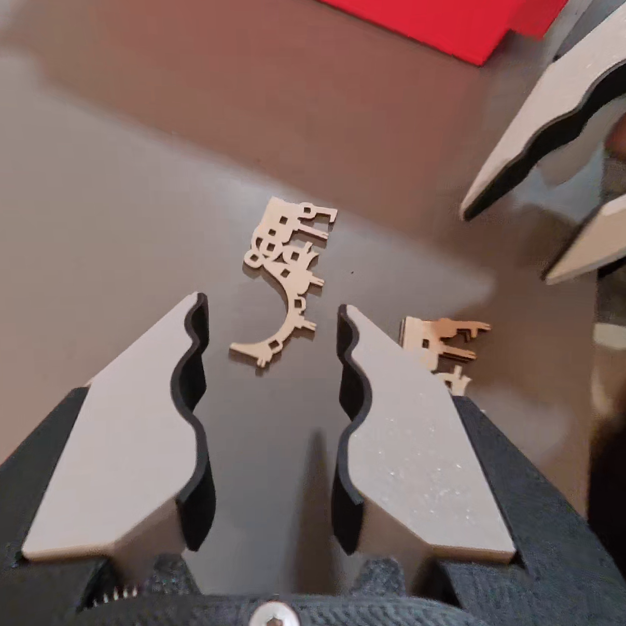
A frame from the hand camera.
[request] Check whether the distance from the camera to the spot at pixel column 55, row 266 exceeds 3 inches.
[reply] yes
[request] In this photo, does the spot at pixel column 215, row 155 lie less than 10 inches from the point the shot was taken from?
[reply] yes
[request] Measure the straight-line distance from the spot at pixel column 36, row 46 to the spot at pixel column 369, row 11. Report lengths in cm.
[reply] 18.8 centimeters
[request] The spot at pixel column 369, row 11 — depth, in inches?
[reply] 10.5 inches
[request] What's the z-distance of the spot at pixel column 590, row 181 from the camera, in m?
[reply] 0.253 meters
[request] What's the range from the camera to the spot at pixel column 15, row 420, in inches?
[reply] 5.8 inches
